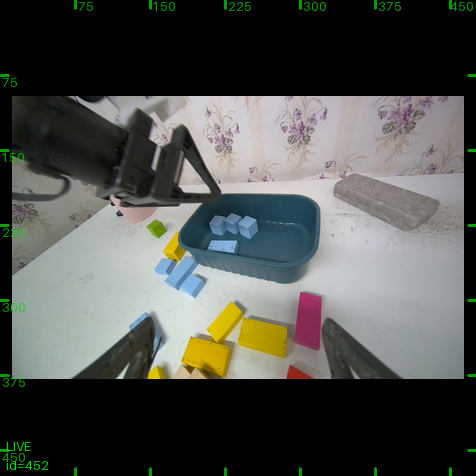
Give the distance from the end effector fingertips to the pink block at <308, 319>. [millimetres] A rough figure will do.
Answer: 152 millimeters
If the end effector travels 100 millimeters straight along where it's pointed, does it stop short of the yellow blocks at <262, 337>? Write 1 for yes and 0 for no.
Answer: 0
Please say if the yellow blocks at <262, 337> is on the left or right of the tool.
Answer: right
